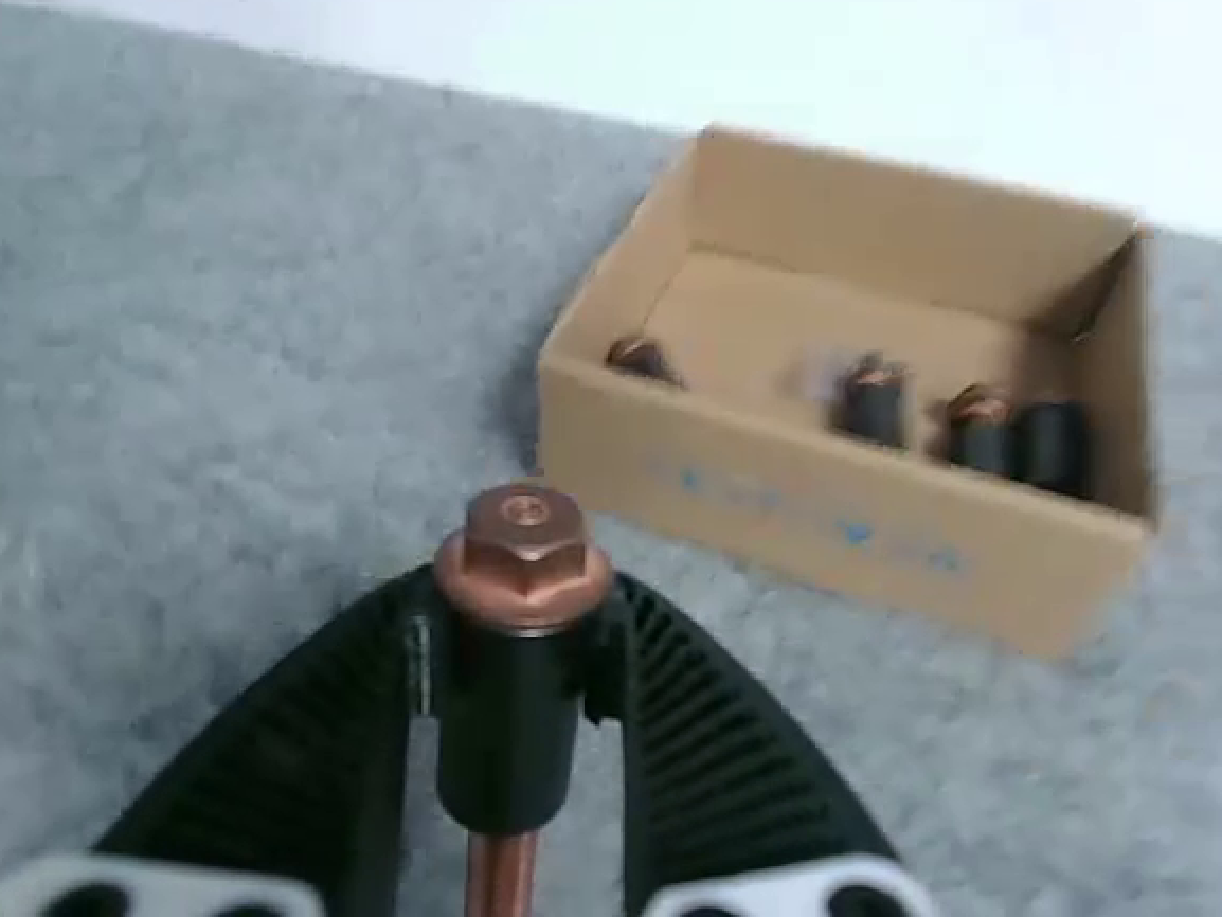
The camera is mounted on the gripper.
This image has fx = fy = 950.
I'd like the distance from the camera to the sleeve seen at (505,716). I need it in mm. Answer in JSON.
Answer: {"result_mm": 117}
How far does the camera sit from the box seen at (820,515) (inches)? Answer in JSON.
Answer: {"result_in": 9.5}
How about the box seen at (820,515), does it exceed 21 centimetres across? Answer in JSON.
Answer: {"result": false}
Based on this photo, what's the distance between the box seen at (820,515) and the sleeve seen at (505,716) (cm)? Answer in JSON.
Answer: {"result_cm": 14.2}
